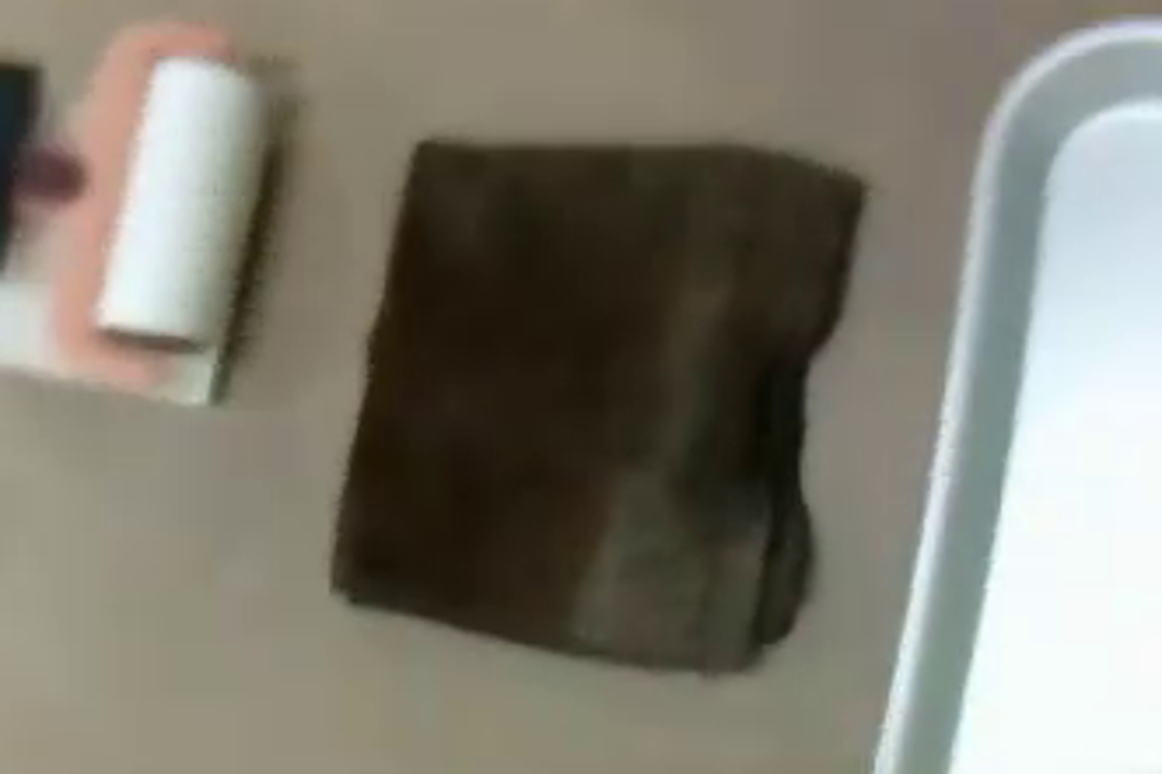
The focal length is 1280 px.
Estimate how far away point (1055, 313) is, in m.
0.335
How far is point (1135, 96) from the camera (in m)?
0.321
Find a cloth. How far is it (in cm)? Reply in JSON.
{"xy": [603, 394], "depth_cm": 39.3}
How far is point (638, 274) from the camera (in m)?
0.390
